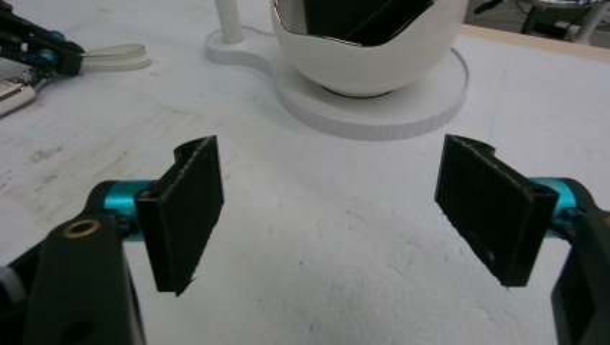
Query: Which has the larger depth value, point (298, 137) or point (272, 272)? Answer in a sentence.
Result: Of the two, point (298, 137) and point (272, 272), the farther is point (298, 137).
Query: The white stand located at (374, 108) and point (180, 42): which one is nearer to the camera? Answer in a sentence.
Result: Of point (180, 42) and the white stand located at (374, 108), the one nearer the lens is the white stand located at (374, 108).
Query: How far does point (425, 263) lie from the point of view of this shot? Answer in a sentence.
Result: Point (425, 263) has a depth from the camera of 16.5 cm.
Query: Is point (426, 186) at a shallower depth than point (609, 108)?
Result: Yes.
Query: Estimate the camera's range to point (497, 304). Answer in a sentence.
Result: The distance between the lens and point (497, 304) is 15.0 cm.
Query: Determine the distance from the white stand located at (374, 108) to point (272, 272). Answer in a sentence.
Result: Measured point to point, the white stand located at (374, 108) and point (272, 272) are 14.1 cm apart.
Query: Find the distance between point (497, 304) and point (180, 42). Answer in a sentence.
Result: Going straight from point (497, 304) to point (180, 42) covers 36.9 cm.
